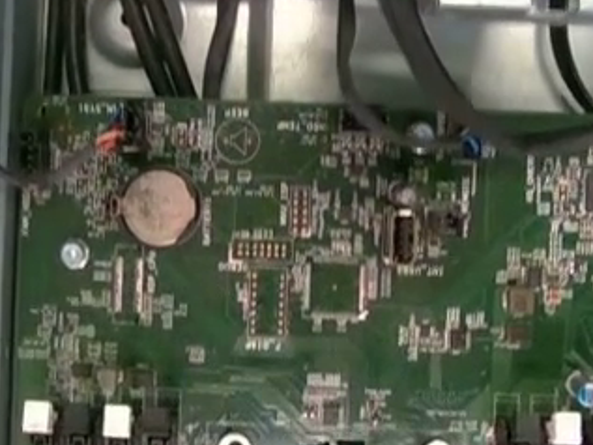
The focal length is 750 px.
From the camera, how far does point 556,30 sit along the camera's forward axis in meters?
0.207

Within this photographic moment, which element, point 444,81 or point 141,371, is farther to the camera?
point 141,371

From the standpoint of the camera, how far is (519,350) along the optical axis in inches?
8.20

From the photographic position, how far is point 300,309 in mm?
207

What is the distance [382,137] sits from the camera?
0.203 metres

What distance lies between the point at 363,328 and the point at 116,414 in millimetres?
69

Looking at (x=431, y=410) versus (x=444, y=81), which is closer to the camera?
(x=444, y=81)

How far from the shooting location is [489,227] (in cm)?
20.6

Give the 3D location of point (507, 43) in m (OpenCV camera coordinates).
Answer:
(0.062, -0.053, 0.217)

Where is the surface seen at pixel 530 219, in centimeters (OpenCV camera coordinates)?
(6.5, -0.1, 20.6)

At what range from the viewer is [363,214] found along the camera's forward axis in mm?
206

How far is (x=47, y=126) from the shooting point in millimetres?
203

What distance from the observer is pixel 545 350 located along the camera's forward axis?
20.8cm

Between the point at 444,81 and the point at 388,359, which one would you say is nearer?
the point at 444,81

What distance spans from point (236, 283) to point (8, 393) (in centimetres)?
7.0

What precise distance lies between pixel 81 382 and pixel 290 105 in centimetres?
9.6

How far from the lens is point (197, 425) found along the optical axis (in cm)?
20.9

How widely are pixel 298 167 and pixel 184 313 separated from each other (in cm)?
5.1

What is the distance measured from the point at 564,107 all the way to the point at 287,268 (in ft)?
0.309

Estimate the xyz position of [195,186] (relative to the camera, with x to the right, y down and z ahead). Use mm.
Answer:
(-28, -10, 203)
